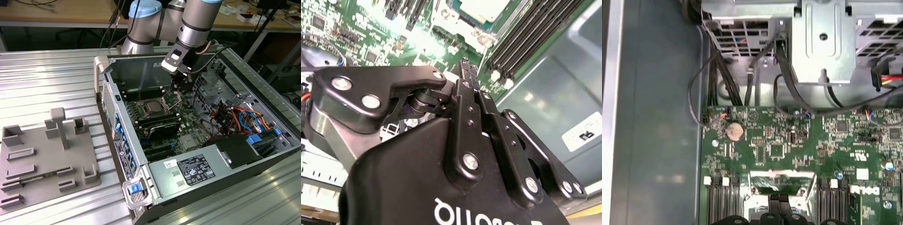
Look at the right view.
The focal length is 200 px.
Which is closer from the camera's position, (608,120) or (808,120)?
(608,120)

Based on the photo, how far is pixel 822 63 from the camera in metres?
0.151

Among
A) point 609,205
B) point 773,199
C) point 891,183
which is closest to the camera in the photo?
point 609,205

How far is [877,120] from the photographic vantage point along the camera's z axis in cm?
22.3

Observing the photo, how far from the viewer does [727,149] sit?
231mm

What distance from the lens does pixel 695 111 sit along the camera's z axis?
0.218 m

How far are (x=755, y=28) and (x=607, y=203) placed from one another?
16.3 centimetres

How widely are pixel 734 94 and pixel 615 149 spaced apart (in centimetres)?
16.8

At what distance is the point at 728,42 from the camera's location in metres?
0.207

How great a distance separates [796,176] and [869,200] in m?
0.085

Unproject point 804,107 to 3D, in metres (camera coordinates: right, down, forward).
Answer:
(0.050, -0.005, 0.187)

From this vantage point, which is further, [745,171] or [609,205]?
[745,171]

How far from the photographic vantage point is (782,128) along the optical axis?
0.751ft

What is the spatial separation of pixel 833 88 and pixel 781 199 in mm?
158

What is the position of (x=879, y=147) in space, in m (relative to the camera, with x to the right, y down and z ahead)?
(0.143, 0.040, 0.220)

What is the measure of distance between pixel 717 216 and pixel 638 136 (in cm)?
14.1

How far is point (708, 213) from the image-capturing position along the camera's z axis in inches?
8.72

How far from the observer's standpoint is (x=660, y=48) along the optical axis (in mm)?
142

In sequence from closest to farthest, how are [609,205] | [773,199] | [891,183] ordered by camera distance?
[609,205]
[773,199]
[891,183]

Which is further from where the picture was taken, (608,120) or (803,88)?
(803,88)

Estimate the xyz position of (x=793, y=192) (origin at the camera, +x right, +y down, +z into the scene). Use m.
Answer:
(0.047, 0.091, 0.221)

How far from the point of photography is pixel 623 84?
94 millimetres
